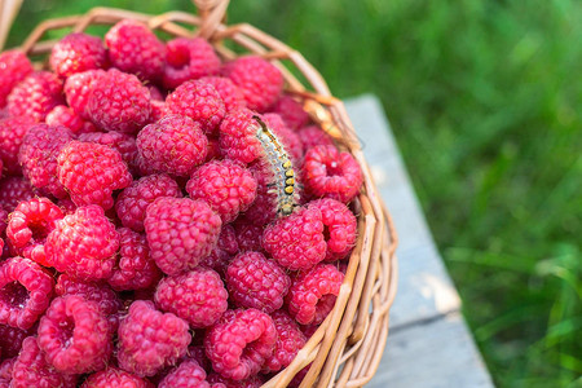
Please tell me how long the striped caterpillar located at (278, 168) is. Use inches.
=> 1.1 inches
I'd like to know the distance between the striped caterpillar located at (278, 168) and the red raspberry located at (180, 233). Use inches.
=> 1.3 inches
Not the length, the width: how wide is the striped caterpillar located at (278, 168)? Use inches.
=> 0.2 inches
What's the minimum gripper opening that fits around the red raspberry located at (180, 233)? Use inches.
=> 0.8 inches
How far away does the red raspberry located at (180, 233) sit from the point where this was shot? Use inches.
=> 9.0 inches
